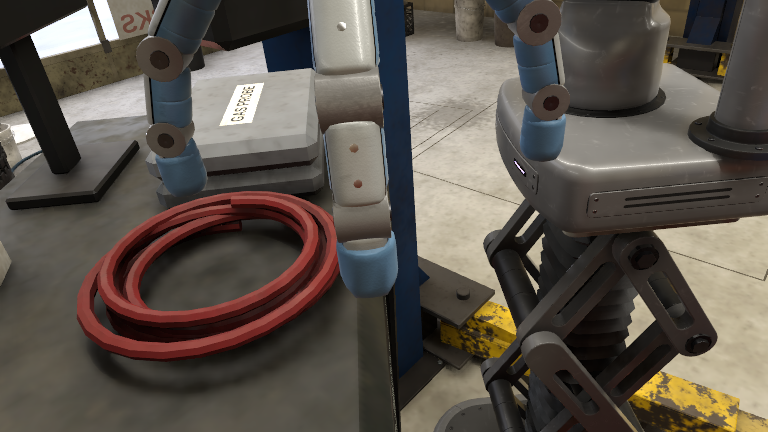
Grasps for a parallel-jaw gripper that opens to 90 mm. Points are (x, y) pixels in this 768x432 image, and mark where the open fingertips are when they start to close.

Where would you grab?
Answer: [[71, 329], [160, 301]]

